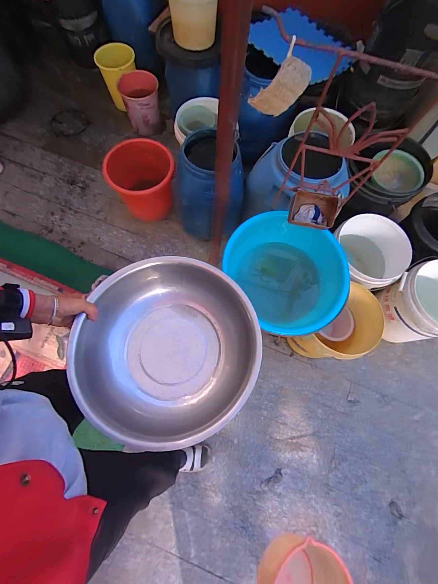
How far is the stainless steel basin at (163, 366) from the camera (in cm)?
59.3
